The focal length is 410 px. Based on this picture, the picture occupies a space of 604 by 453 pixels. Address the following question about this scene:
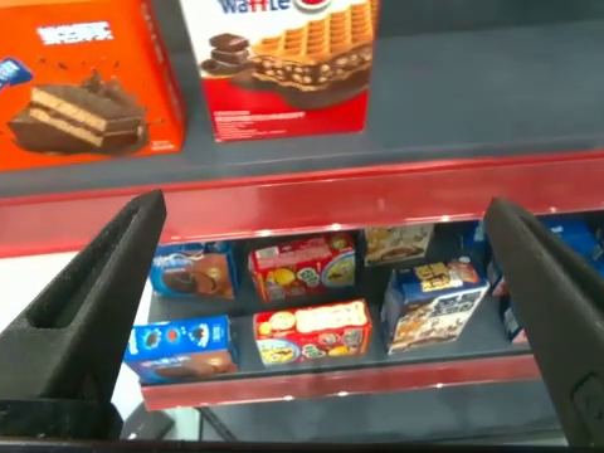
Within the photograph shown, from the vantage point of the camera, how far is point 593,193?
272mm

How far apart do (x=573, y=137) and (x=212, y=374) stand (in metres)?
0.491

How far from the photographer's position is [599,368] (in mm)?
78

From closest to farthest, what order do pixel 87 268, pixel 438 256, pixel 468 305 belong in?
pixel 87 268, pixel 468 305, pixel 438 256

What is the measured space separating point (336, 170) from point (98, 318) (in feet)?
0.602

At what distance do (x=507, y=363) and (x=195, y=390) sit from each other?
436mm

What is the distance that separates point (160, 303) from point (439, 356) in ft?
1.356

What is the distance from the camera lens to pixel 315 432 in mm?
885

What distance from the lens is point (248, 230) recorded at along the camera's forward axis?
26.2cm

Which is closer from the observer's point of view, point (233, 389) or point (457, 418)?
point (233, 389)

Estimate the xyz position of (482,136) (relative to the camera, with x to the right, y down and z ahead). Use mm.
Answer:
(114, -56, 263)

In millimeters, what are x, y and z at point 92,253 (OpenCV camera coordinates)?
(-48, 6, 96)

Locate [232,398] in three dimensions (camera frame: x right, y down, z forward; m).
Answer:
(-0.098, 0.246, 0.592)

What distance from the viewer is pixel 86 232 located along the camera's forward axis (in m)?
0.260

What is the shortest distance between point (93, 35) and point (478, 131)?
0.225 meters

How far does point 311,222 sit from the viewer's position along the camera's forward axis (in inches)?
10.31

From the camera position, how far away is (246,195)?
25.1 centimetres

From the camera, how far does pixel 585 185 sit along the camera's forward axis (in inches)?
10.56

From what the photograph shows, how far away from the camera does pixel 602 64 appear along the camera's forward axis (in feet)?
1.026

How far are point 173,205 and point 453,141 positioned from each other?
177 mm

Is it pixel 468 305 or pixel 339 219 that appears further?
pixel 468 305

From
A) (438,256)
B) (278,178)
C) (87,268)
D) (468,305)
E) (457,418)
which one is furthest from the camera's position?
(457,418)

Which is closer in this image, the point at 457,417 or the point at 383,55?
the point at 383,55
